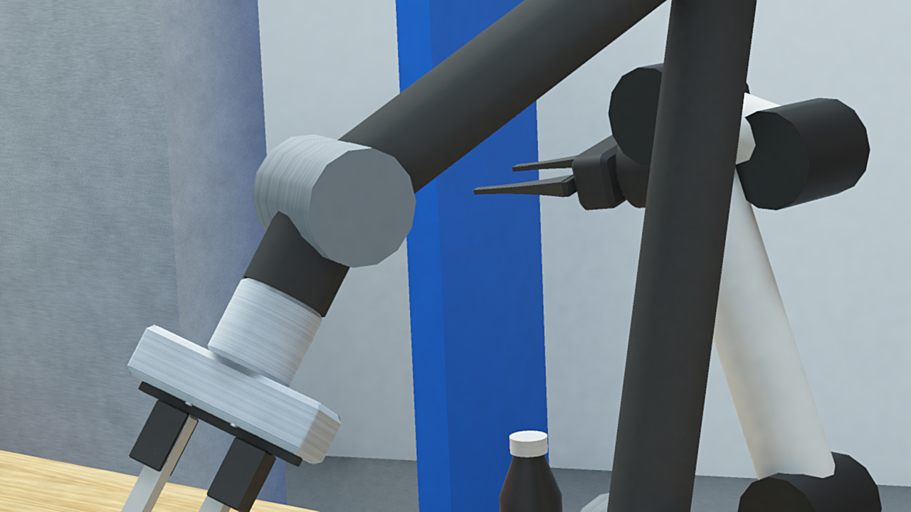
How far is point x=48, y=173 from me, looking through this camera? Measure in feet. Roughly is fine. The distance from the camera to point x=48, y=173 comes out to 14 feet.
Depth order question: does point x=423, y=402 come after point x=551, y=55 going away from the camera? Yes.
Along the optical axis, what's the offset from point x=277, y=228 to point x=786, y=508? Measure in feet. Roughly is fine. The camera's distance to point x=786, y=508 is greater than its distance to point x=277, y=228 by 1 foot.
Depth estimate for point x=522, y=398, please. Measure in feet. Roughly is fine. Point x=522, y=398 lies at roughly 15 feet from the camera.
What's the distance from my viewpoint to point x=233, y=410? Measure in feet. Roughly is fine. Relative to the camera, point x=233, y=410 sits at a depth of 5 feet.
